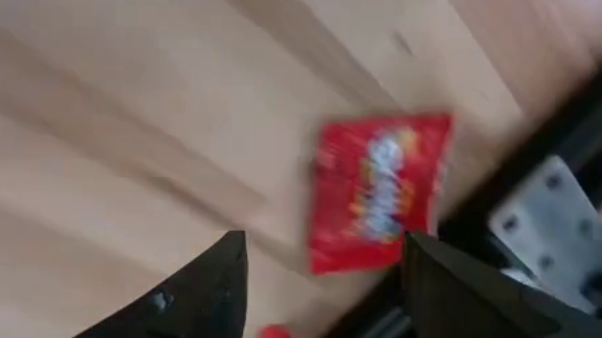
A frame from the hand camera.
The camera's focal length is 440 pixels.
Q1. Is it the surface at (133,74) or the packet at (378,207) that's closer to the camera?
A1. the surface at (133,74)

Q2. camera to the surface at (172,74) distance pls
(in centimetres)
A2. about 16.5 centimetres

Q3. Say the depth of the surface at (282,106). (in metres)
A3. about 0.185 metres

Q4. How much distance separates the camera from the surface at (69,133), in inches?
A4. about 6.4 inches

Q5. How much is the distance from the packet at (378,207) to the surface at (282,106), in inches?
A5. about 2.8 inches

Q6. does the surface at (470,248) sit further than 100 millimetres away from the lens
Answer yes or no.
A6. yes

